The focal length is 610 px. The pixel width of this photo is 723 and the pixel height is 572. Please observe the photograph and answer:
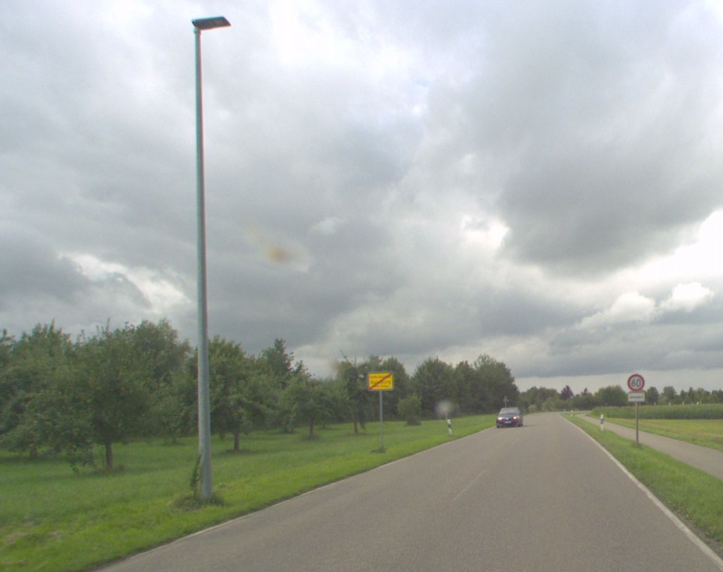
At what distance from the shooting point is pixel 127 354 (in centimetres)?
2671

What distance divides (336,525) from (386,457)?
1066 centimetres

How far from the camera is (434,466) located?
599 inches

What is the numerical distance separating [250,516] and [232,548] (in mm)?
2325

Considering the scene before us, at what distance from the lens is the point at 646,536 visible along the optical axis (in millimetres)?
5968

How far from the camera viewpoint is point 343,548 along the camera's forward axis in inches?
259

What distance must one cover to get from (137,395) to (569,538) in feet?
73.6

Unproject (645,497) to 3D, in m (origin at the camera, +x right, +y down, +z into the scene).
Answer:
(4.35, 3.19, 8.48)

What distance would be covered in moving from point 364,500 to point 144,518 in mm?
3209

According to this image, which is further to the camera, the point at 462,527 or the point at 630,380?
the point at 630,380

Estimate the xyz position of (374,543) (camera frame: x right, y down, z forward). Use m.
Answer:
(0.13, 2.79, 6.69)

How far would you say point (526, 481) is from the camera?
1086 centimetres

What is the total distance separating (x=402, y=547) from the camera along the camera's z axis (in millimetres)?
6377

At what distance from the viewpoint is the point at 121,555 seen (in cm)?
730

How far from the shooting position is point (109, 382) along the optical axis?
26064 mm

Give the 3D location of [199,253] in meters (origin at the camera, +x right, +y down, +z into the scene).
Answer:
(-2.46, -0.45, 11.68)

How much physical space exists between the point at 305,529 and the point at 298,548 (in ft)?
3.70

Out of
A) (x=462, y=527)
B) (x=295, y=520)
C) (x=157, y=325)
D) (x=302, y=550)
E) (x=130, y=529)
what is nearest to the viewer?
(x=302, y=550)

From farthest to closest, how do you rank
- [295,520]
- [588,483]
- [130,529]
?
[588,483] → [130,529] → [295,520]

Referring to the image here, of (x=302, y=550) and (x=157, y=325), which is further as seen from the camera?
(x=157, y=325)

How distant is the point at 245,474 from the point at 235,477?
0.27m

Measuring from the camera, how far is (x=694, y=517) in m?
6.59
